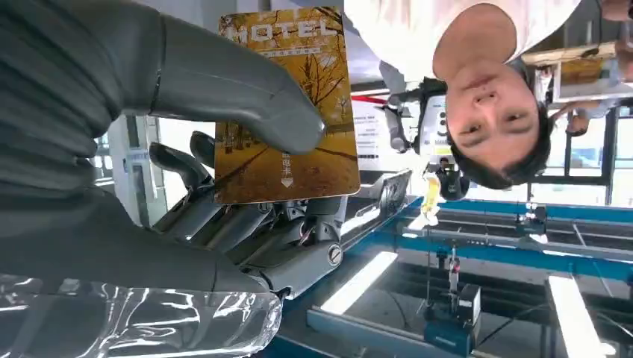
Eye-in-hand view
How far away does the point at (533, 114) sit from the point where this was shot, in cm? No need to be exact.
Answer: Along the camera's viewing axis, the point at (533, 114) is 53 cm out.
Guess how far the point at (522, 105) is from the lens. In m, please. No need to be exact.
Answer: The camera sees the point at (522, 105) at a depth of 0.53 m.
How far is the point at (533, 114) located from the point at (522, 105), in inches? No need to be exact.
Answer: The 3D distance between the point at (533, 114) and the point at (522, 105) comes to 1 in.
